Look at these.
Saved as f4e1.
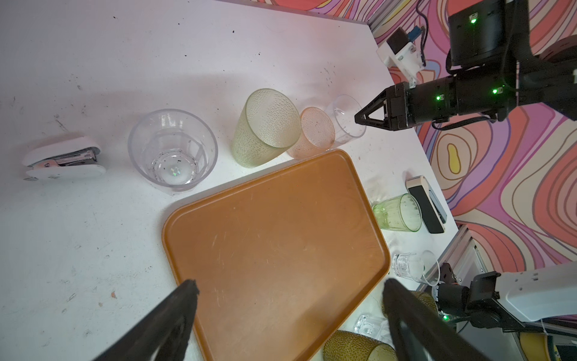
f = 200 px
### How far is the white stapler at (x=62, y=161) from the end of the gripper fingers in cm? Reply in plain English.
Around 28.3 centimetres to the white stapler at (x=62, y=161).

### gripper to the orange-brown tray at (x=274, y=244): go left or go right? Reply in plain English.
Left, judging by the image.

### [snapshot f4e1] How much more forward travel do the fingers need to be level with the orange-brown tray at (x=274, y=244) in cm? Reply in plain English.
Roughly 18.9 centimetres.

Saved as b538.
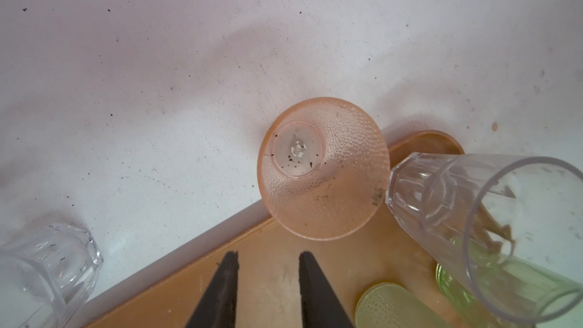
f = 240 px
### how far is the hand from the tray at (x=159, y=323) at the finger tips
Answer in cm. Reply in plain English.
17.6 centimetres.

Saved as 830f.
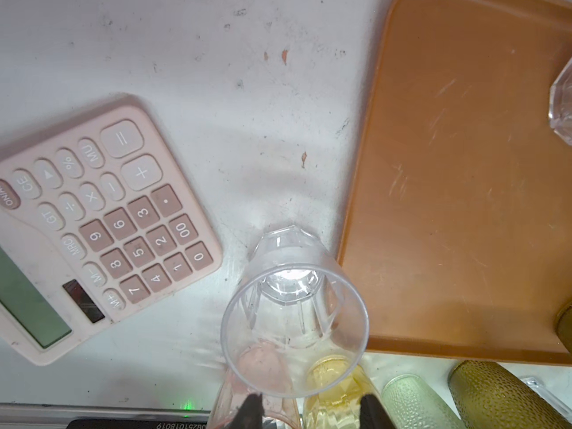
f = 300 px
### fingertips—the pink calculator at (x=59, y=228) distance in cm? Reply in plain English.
Around 20.1 centimetres to the pink calculator at (x=59, y=228).

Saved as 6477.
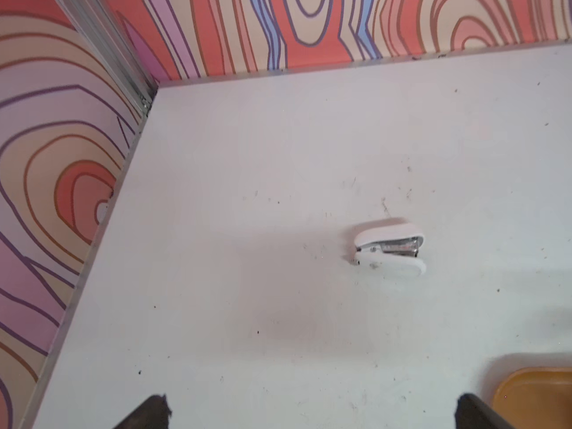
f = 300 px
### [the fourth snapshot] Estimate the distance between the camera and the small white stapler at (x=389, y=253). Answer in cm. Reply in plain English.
Around 25.0 centimetres.

